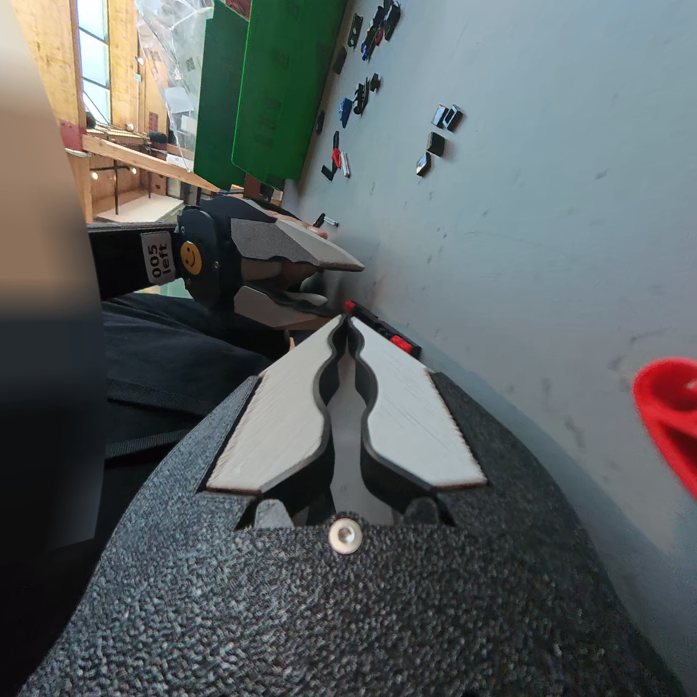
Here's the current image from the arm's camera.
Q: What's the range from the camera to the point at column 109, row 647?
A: approximately 40 millimetres
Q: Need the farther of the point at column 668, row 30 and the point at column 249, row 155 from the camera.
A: the point at column 249, row 155
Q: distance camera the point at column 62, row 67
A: approximately 3541 millimetres
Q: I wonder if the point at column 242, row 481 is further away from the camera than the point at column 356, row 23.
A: no
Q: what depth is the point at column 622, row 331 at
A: approximately 68 millimetres
